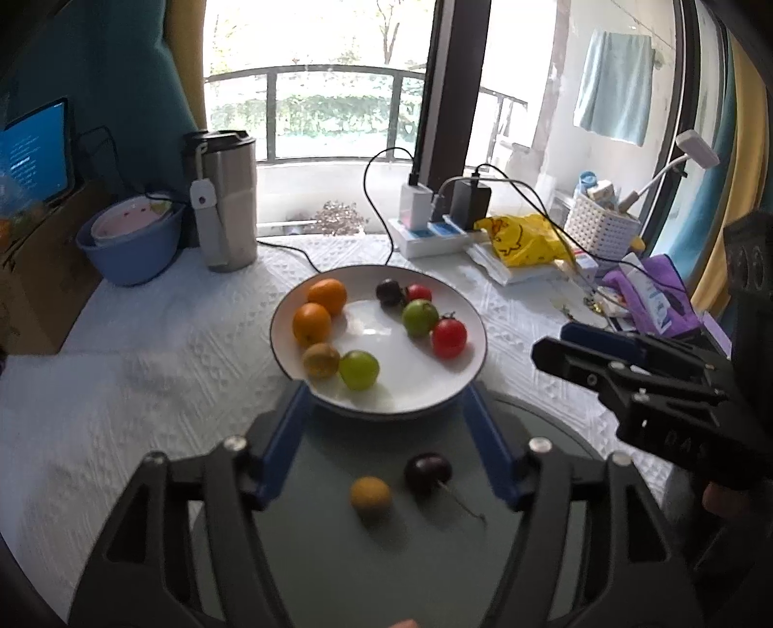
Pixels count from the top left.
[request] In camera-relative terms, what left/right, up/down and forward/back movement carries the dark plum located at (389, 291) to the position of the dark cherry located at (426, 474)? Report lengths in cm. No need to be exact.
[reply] right 2; down 11; back 13
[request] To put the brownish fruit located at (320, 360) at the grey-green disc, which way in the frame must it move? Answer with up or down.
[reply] down
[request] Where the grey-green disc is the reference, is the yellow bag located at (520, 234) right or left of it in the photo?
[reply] right
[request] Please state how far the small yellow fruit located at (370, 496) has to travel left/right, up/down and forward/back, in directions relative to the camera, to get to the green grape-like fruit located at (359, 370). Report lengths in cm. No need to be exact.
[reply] left 1; up 6; forward 6
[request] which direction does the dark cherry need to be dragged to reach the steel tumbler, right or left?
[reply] left
